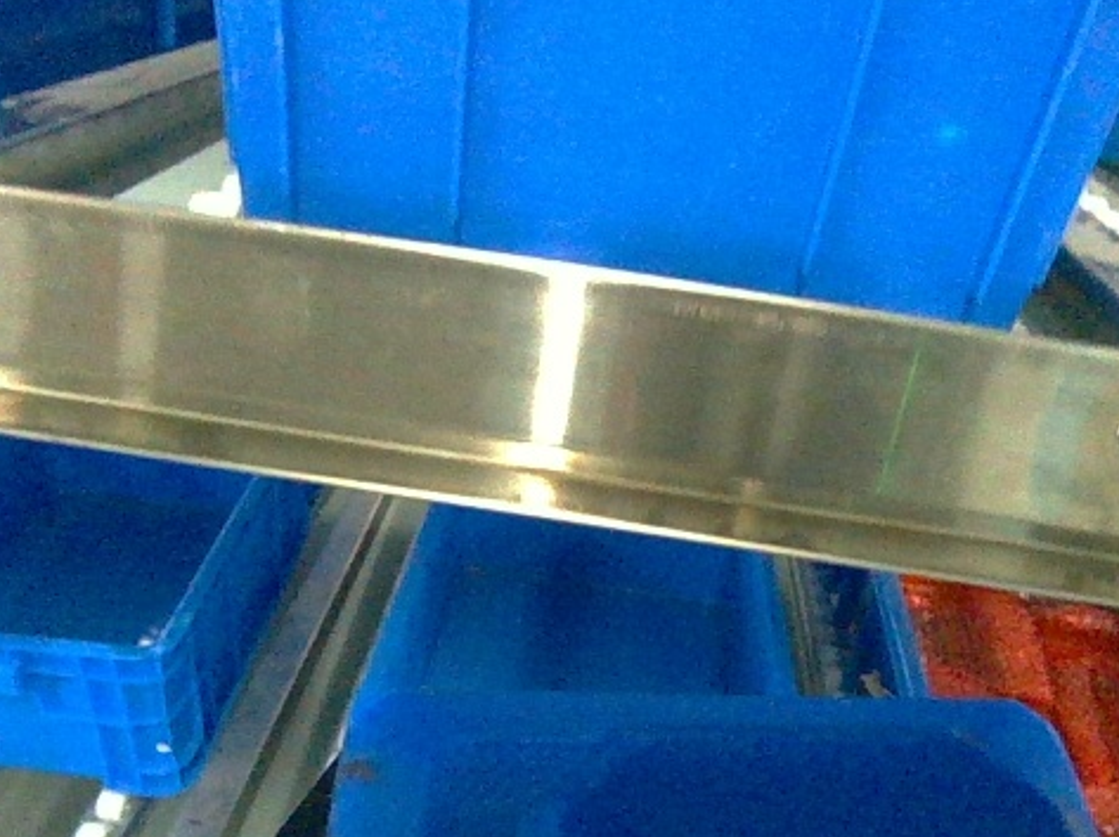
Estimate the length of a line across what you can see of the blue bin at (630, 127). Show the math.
True span ≈ 31.3 cm
Opposite edges: (230, 127), (1108, 127)
Apparent span = 1108 - 230 = 878 px
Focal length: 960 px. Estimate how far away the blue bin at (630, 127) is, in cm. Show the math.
Depth = focal length · true span / apparent span = 960 · 31.3 / 878 = 34.2 cm
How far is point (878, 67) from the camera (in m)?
0.32
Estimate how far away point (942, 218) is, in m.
0.34
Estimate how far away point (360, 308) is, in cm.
32.6
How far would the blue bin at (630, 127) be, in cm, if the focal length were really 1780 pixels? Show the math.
Depth = focal length · true span / apparent span = 1780 · 31.3 / 878 = 63.5 cm
